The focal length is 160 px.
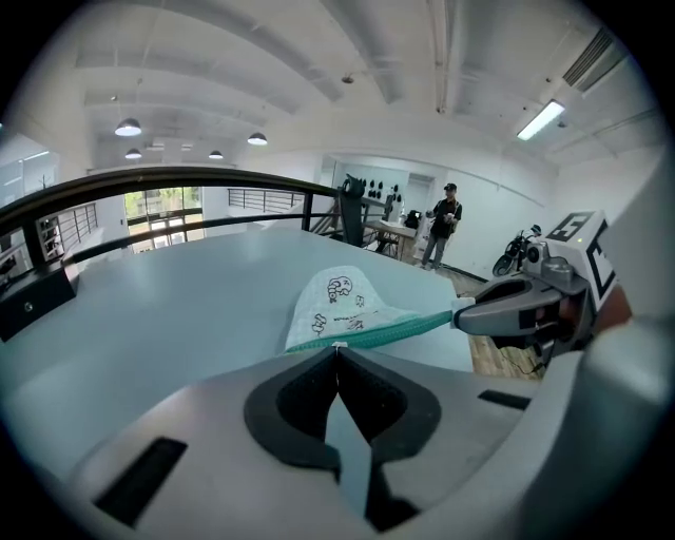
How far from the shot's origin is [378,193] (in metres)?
4.923

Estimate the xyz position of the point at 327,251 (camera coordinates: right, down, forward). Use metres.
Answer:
(-0.033, -0.070, 0.584)

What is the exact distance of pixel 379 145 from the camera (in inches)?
133.89

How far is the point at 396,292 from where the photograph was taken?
37.8 cm

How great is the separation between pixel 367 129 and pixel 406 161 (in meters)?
1.354

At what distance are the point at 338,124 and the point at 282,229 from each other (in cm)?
482.2

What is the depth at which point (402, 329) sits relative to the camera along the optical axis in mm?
132

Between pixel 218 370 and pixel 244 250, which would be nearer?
pixel 218 370

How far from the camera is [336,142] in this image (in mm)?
3822

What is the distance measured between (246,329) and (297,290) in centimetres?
13.5

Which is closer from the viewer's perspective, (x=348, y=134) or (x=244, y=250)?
(x=244, y=250)

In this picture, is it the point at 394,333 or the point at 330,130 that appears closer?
the point at 394,333

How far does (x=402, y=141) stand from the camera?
313.0 centimetres

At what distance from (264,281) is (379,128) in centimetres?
484.9

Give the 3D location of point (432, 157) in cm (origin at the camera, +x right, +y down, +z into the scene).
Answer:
(226.7, -265.4, 295.0)

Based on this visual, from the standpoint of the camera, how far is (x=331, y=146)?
391.1 cm

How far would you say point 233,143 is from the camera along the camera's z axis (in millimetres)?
4793

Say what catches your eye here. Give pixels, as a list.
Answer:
- pouch [339, 300]
